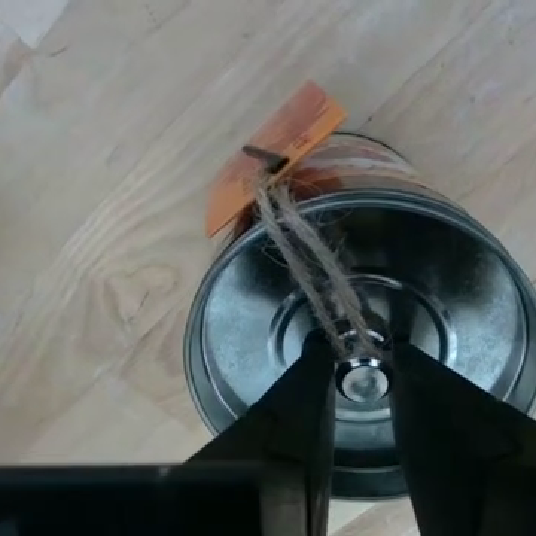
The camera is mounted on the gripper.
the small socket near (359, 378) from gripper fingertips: 1.6 cm.
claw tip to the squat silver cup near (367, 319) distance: 1.7 cm.
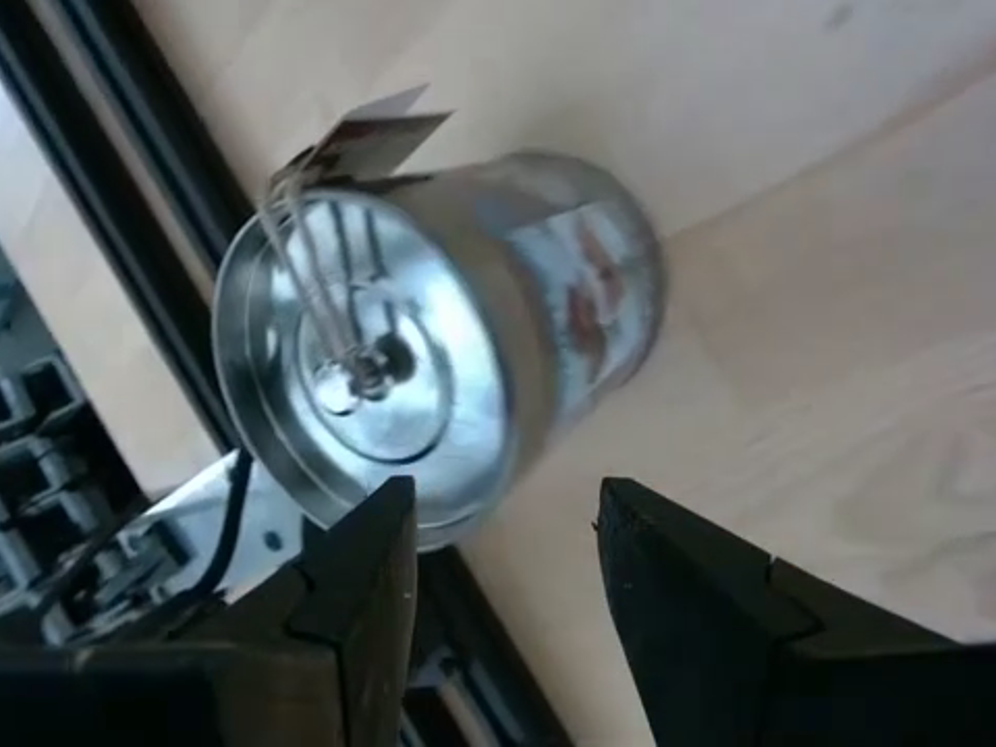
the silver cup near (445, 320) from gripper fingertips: 3.5 cm.
